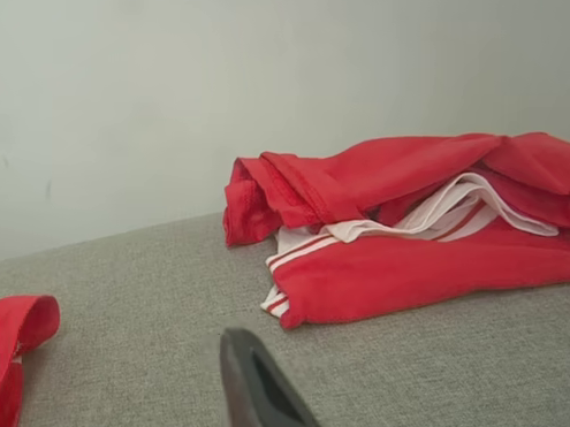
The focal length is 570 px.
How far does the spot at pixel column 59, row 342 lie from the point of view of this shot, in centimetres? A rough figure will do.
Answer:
Maybe 27 cm.
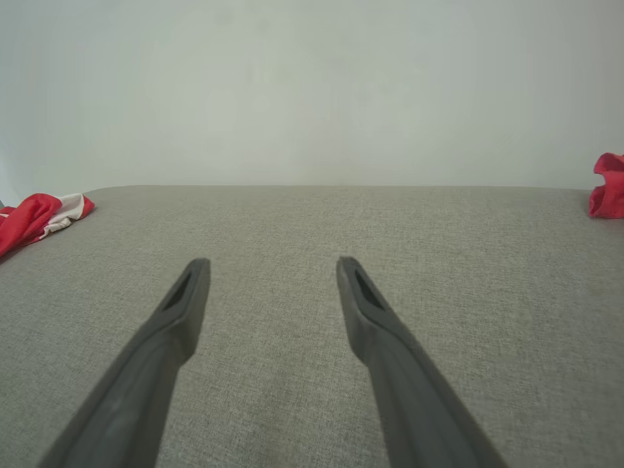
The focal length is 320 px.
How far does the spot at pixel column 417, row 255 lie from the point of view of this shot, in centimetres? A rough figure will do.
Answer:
Maybe 25 cm.
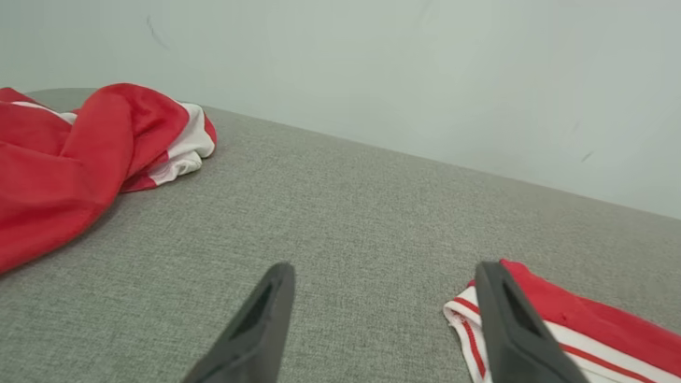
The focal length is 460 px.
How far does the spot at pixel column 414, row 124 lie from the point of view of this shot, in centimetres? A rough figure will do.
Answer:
Maybe 58 cm.
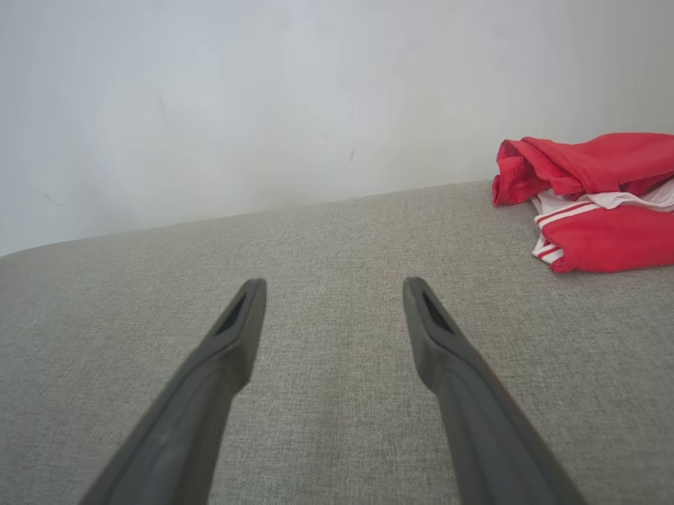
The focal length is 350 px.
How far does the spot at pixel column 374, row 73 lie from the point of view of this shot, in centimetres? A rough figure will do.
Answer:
Maybe 45 cm.
